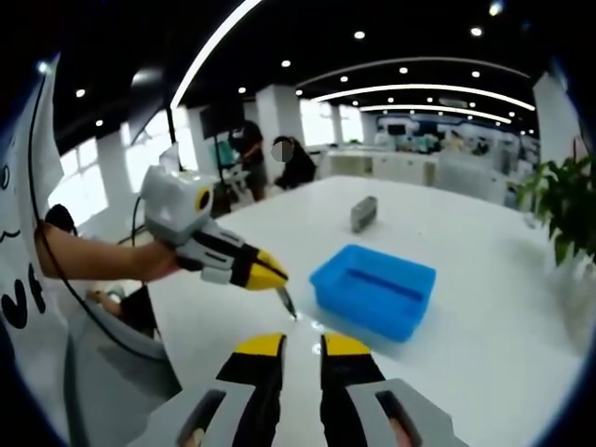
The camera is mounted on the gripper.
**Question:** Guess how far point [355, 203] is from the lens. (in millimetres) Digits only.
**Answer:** 721

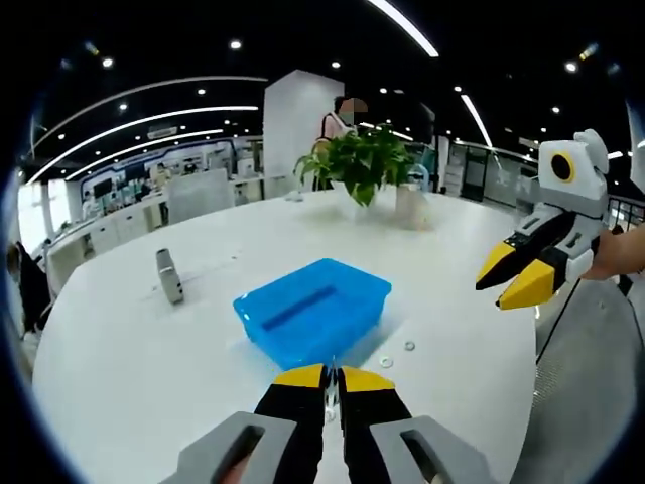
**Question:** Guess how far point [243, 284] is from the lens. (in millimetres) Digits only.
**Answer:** 361

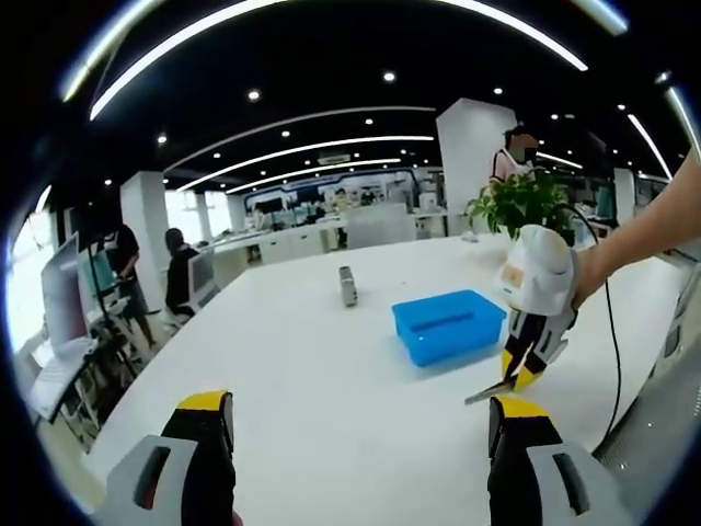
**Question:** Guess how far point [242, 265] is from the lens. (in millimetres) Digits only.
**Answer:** 3207

